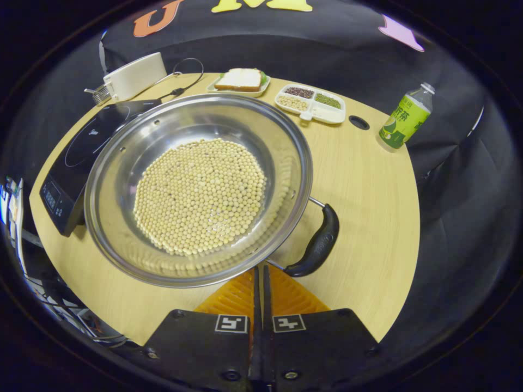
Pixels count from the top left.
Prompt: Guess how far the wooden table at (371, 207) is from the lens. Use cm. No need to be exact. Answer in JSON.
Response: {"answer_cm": 23}

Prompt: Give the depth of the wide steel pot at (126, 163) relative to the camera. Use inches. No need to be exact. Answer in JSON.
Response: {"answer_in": 7}

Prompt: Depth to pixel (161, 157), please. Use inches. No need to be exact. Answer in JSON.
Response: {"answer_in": 9}

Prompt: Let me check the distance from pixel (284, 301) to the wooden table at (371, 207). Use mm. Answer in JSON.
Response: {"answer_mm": 220}

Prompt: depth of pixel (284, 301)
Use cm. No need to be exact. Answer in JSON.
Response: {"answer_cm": 9}

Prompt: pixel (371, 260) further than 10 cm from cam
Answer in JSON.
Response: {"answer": true}

